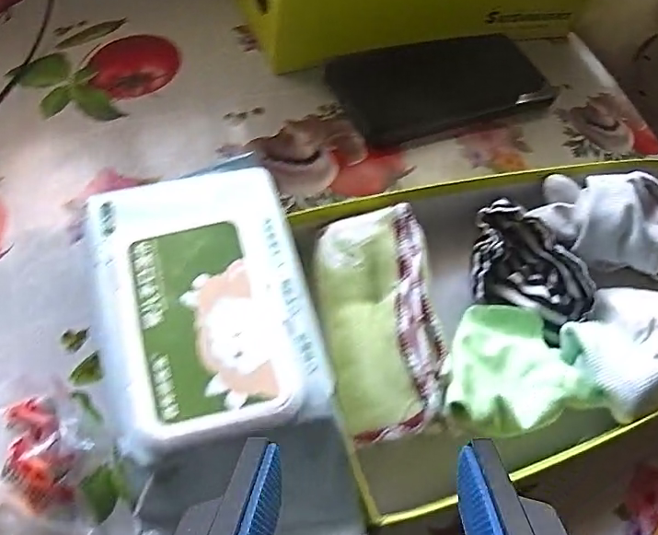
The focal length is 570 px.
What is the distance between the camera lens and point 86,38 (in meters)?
0.371

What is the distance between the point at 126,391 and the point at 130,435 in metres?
0.016

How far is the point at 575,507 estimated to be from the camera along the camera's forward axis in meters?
0.257

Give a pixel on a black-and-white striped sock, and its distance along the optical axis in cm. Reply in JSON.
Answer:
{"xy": [520, 256], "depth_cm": 29.2}

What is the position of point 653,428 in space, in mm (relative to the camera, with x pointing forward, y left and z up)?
(283, -190, -92)

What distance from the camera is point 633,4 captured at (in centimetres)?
40.6

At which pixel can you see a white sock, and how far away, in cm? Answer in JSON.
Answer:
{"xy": [644, 348], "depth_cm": 25.8}

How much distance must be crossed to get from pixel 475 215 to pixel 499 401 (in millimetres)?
120

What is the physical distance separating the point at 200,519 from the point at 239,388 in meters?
0.112

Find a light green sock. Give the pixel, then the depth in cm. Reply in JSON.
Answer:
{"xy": [497, 366], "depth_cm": 26.1}

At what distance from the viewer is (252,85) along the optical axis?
14.33 inches

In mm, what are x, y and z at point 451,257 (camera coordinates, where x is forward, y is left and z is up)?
(315, -69, 6)

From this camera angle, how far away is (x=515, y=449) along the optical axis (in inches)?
10.11

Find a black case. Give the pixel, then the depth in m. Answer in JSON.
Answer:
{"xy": [442, 90], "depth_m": 0.371}

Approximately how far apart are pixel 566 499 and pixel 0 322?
314 mm

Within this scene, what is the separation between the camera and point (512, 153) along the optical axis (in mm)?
365

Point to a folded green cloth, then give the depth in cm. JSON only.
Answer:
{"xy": [368, 330], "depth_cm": 25.5}

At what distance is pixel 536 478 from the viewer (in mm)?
262

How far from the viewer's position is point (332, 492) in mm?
215

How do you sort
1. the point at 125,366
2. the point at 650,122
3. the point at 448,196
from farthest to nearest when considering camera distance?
the point at 650,122 → the point at 448,196 → the point at 125,366

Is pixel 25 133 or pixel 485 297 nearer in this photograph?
pixel 485 297

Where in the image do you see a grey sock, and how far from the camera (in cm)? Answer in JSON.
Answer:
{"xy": [626, 215], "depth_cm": 27.7}
